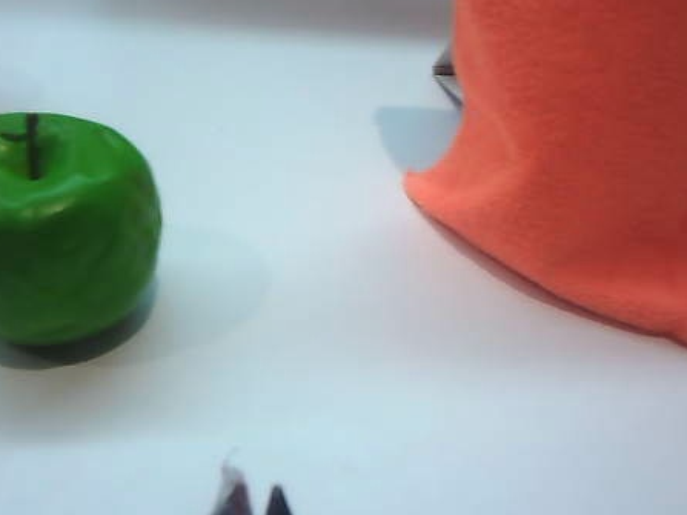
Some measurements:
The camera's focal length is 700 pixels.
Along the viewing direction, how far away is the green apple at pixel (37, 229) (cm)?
~21.2 cm
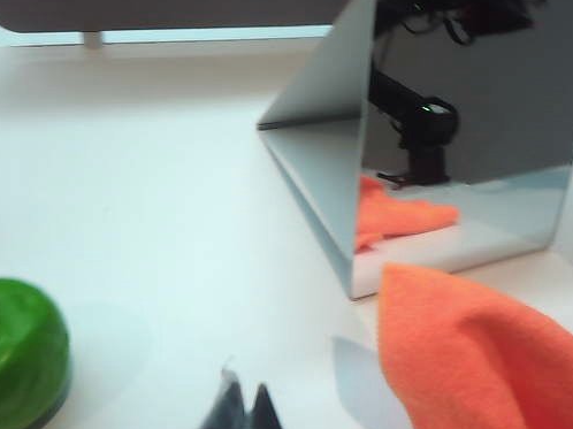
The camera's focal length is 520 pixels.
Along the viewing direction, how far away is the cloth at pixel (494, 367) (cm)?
~25.2 cm
